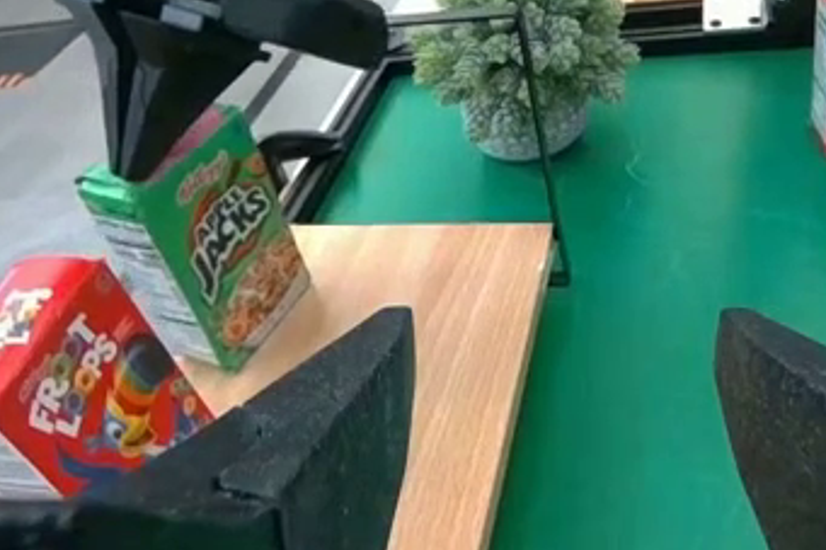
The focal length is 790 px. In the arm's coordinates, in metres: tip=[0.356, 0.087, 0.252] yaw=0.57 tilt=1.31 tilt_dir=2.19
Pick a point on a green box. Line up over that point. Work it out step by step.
Green box: at (194, 231)
Where the gripper would land: below the picture
Offset right in the picture ≈ -0.178 m
Offset up in the picture ≈ 0.214 m
Picture right, in the arm's axes = (cos(yaw), sin(yaw)) = (cos(0.57), sin(0.57)) = (0.842, 0.540)
Picture up, in the arm's axes = (-sin(yaw), cos(yaw)) = (-0.540, 0.842)
Move = offset right × picture right + offset up × picture up = -0.178 × (0.842, 0.540) + 0.214 × (-0.540, 0.842) = (-0.265, 0.084) m
New position = tip + move = (0.356, 0.087) + (-0.265, 0.084) = (0.091, 0.171) m
Length of the move = √((-0.265)² + 0.084²) = 0.278 m
Lined up to begin with (within 0.02 m)? 0.278 ≥ 0.02, so no
